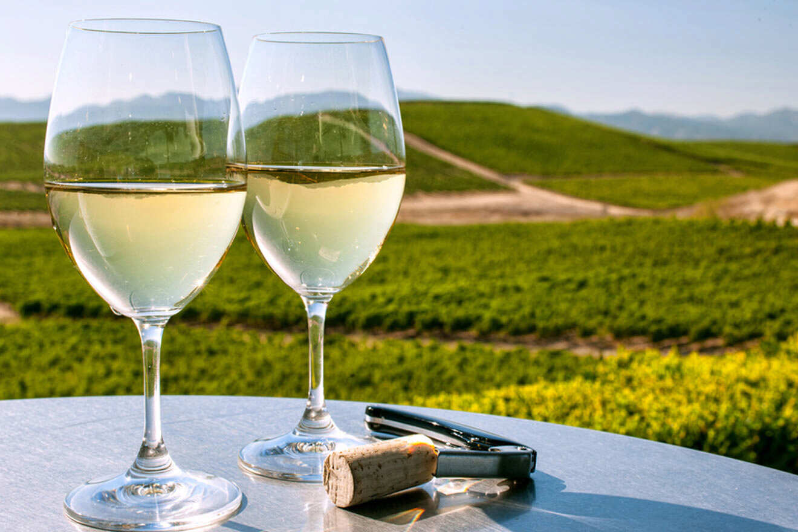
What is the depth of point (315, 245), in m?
0.805
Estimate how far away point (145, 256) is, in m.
0.720
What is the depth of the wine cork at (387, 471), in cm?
75.2
